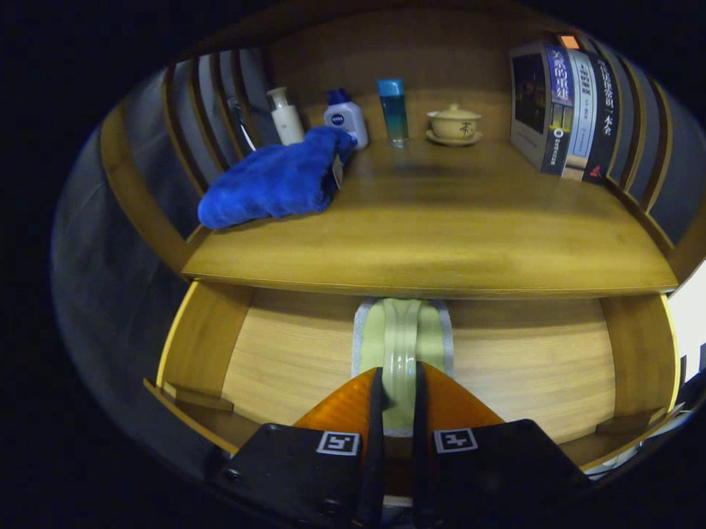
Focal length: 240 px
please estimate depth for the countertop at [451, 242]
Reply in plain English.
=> From the viewpoint of this photo, the countertop at [451, 242] is 17 cm away.
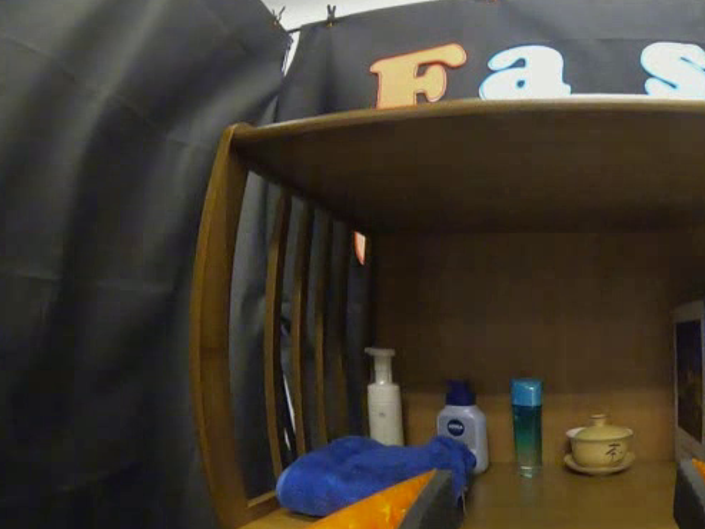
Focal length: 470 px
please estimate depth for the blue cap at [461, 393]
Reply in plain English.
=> From the viewpoint of this photo, the blue cap at [461, 393] is 56 cm away.
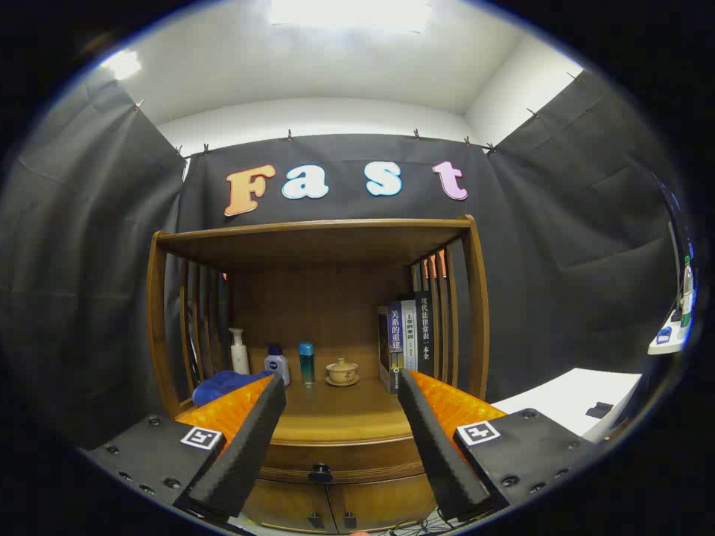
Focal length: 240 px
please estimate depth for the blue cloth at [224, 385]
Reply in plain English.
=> From the viewpoint of this photo, the blue cloth at [224, 385] is 40 cm away.
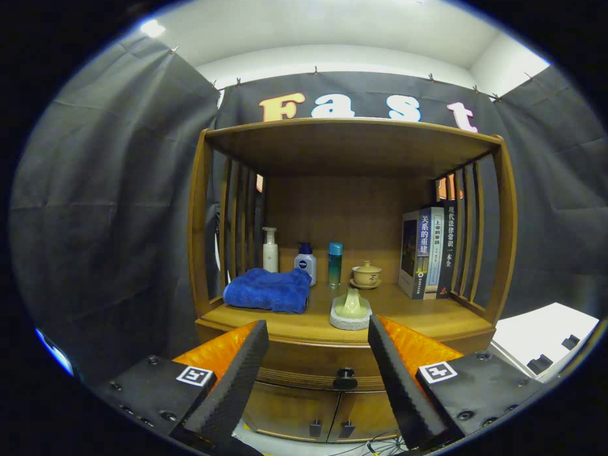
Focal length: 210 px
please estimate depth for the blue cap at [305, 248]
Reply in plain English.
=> From the viewpoint of this photo, the blue cap at [305, 248] is 60 cm away.
